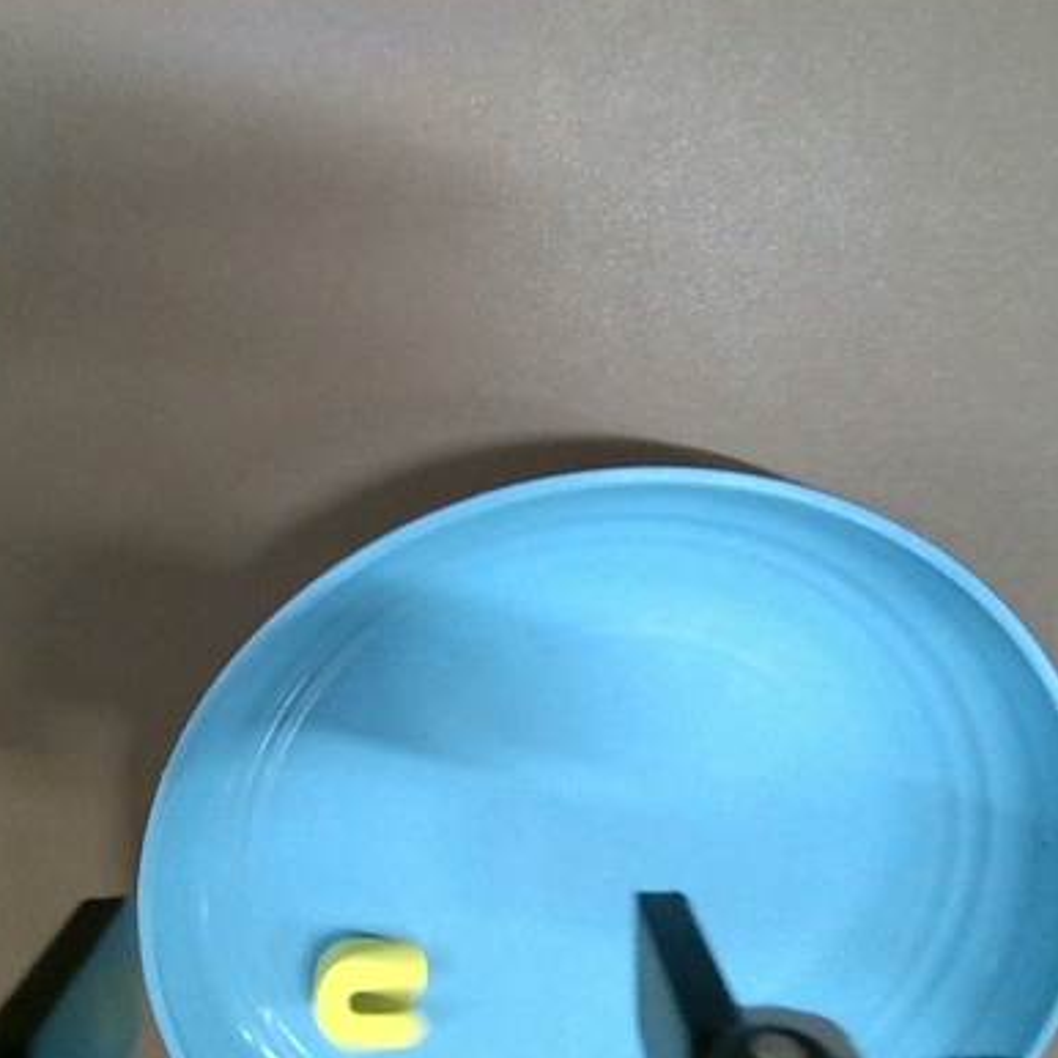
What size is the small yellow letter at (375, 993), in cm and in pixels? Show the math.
Real span ~ 2.4 cm
Edges: (313, 993), (423, 993)
Apparent span = 423 - 313 = 110 px
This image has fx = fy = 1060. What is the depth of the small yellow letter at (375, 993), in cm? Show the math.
Depth = focal length * real span / apparent span = 1060 * 2.4 / 110 = 23.1 cm
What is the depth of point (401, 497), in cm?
21.1
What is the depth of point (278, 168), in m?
0.191
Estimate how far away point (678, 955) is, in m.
0.132
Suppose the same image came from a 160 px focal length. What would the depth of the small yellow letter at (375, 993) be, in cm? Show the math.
Depth = focal length * real span / apparent span = 160 * 2.4 / 110 = 3.5 cm
